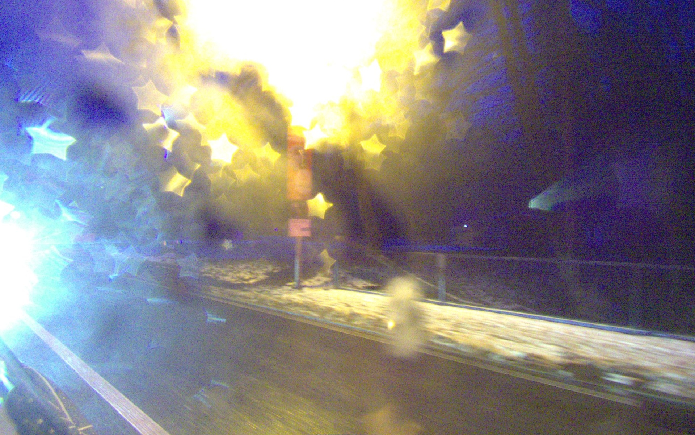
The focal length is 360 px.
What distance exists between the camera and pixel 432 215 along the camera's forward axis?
4887cm

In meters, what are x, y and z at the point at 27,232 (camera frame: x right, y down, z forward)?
(-33.12, 1.62, 38.04)

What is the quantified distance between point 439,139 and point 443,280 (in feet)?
34.2

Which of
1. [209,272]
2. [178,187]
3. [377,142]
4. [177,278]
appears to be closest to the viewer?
[177,278]

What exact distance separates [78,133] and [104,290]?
3313 cm

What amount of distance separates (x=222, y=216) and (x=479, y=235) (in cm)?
3187

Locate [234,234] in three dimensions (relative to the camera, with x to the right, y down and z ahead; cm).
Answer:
(-1345, 223, 4490)

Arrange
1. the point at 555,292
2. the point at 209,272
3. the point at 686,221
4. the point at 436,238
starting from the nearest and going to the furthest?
the point at 209,272 → the point at 555,292 → the point at 686,221 → the point at 436,238

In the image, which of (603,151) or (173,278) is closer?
(173,278)

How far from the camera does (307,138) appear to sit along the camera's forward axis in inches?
356

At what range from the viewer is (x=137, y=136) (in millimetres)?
79101

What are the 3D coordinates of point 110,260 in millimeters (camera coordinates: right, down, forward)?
(-10970, 2041, 17137)

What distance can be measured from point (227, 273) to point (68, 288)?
3971 millimetres

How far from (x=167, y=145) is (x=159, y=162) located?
3.77m

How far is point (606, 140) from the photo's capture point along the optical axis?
51.2ft

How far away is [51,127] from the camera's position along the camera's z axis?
3438 cm

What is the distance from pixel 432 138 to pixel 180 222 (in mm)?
37565

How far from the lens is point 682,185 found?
1843 cm

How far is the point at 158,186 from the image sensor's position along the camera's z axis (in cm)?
6657

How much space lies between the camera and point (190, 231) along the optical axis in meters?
45.5

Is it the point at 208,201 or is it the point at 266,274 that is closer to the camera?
the point at 266,274

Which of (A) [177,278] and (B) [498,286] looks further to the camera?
(B) [498,286]

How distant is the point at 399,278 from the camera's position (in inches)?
433
